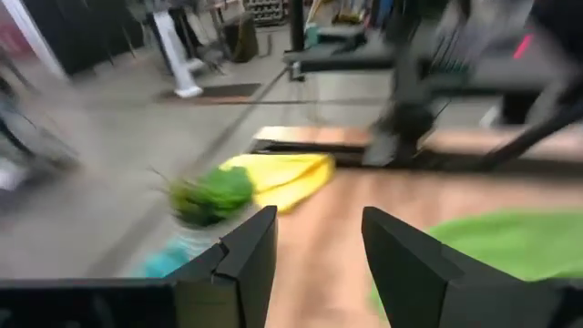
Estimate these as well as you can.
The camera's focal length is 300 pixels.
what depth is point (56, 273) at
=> 5.7 ft
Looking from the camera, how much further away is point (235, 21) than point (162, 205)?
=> 7.5 ft
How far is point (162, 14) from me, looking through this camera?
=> 11.9 ft
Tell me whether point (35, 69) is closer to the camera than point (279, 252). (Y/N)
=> N
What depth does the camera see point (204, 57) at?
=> 14.9 ft
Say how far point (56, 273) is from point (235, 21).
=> 13.0 ft
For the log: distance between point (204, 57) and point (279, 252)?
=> 15.3 ft
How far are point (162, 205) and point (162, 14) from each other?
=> 8.8 ft
